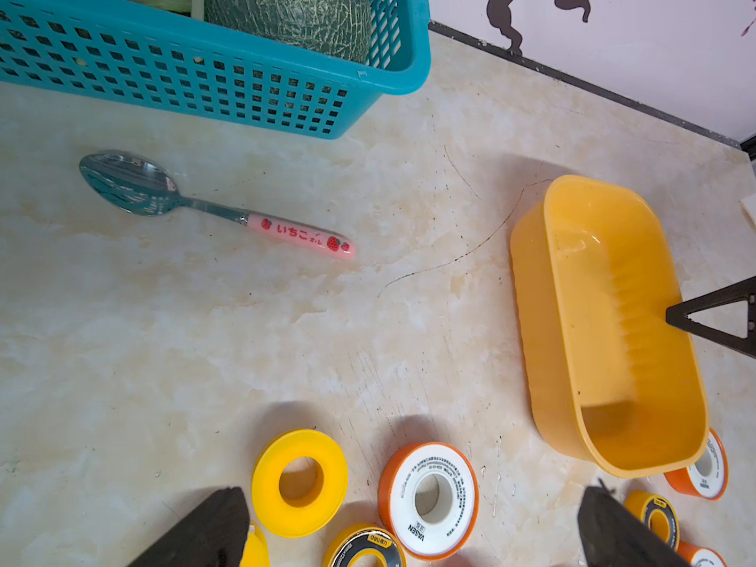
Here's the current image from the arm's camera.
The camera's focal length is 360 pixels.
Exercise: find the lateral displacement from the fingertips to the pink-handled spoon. Left: 17.2 cm.
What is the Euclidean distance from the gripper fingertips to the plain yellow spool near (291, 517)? 15.0 cm.
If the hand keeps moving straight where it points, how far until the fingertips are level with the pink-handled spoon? 17.1 cm.
